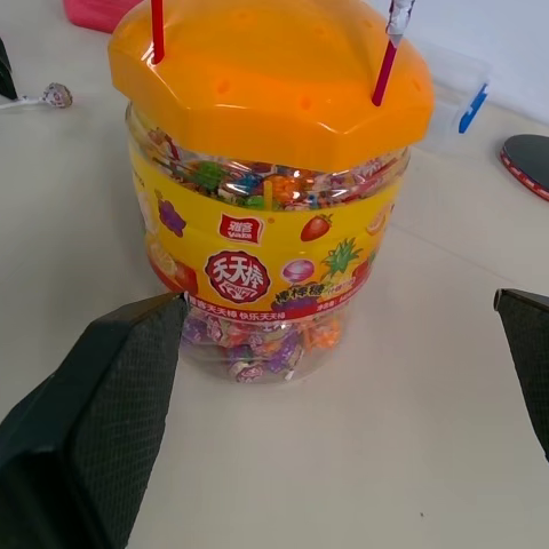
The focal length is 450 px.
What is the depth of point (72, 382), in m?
0.06
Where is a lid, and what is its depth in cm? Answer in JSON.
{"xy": [260, 80], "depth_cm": 15.1}
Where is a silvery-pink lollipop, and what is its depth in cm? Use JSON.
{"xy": [57, 96], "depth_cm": 40.7}
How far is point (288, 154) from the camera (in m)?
0.16
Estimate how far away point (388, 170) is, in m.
0.20
